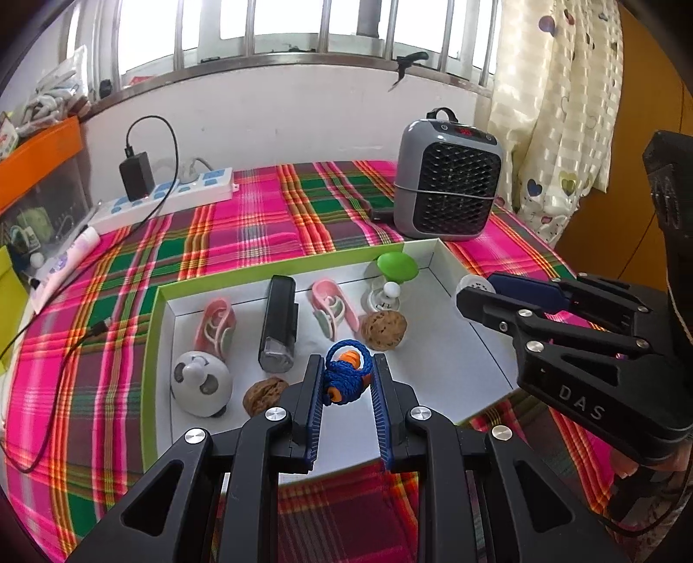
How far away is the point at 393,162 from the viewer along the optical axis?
0.49 meters

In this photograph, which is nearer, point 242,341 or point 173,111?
point 242,341

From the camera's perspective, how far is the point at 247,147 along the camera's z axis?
1.434ft

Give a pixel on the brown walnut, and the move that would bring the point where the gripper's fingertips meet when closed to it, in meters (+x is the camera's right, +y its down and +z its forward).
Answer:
(264, 395), offset (-0.043, 0.019, 0.000)

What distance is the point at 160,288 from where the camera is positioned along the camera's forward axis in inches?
6.43

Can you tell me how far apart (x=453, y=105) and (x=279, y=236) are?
1.792 ft

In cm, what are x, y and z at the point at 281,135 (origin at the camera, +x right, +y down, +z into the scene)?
(-12.7, -31.1, 44.4)

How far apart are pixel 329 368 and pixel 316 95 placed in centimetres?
51.0

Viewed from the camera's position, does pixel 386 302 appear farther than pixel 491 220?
No

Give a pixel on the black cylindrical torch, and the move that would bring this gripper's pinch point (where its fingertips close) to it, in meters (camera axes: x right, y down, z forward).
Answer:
(280,329), offset (-0.040, -0.013, 0.028)

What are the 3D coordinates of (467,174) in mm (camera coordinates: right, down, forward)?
(120, -118, 224)

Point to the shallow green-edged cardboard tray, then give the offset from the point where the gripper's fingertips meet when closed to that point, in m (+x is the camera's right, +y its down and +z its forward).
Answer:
(160, 347), offset (-0.126, 0.001, 0.017)

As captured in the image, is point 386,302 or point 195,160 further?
point 195,160

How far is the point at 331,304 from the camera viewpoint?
19.1 cm

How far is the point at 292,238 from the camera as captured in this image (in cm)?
26.7

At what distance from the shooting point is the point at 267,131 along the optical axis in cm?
42.9

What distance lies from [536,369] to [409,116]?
0.59 m

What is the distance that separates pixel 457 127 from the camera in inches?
7.97

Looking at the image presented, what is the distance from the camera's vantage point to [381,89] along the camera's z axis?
0.42m
